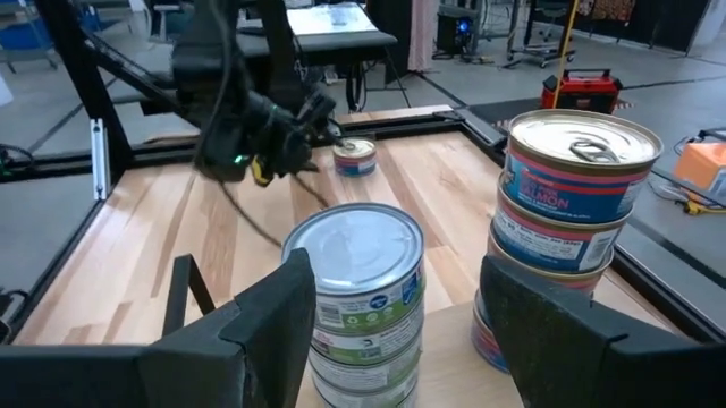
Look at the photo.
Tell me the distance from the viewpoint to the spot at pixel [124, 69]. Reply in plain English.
64.2cm.
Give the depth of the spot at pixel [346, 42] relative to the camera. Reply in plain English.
It's roughly 109.8cm from the lens.
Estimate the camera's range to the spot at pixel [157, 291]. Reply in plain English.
It's 45.8cm away.
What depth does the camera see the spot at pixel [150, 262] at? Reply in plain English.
50.4cm.
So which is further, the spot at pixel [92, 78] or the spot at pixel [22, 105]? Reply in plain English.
Farther: the spot at pixel [22, 105]
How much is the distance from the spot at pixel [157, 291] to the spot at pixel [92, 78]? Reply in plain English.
Best guess: 42.7cm.
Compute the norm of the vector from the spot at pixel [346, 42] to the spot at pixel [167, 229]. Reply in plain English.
Estimated: 78.8cm.
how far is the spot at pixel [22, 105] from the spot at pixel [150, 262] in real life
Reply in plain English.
It comes to 440.9cm.
